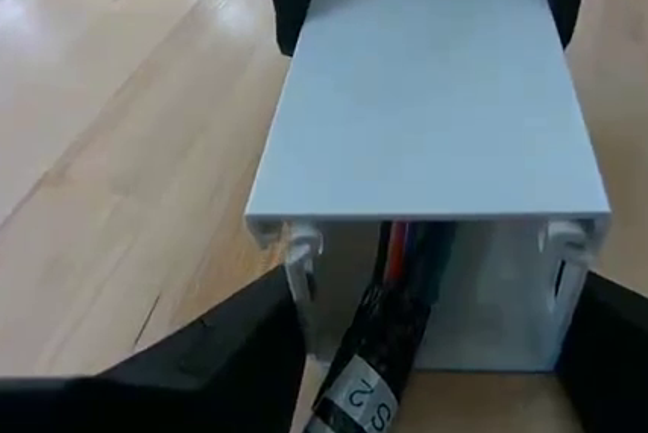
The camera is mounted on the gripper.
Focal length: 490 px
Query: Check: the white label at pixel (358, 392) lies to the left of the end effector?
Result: Yes
